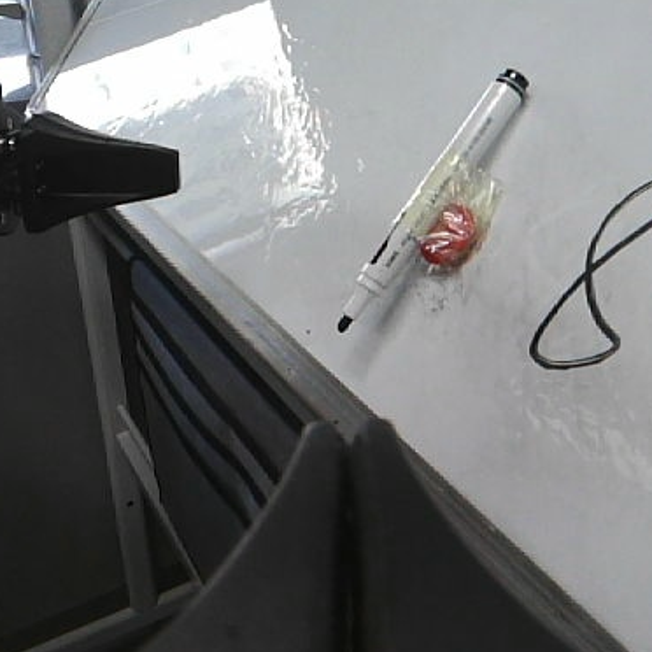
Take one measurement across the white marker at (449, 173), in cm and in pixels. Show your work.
Real size ≈ 14.3 cm
Edge pixels: (340, 331), (519, 73)
Size in pixels = √((519 - 340)² + (331 - 73)²) = 314 px
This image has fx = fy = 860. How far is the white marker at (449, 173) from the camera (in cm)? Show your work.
Depth = focal length · real size / size in pixels = 860 · 14.3 / 314 = 39.2 cm
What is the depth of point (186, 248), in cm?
55.4
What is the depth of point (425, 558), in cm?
7.7
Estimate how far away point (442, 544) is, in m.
0.080
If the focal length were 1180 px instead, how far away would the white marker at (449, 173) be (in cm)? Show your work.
Depth = focal length · real size / size in pixels = 1180 · 14.3 / 314 = 53.7 cm
